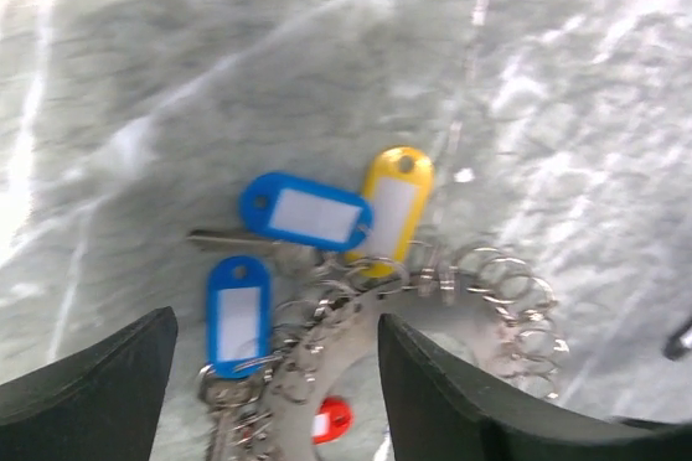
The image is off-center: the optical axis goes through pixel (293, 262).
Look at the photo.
Input: Estimate the red tag's position minus the fingertip point, component-wise along the camera axes x forward, y left, z up, in cm.
Output: (6.4, -2.4, -5.0)
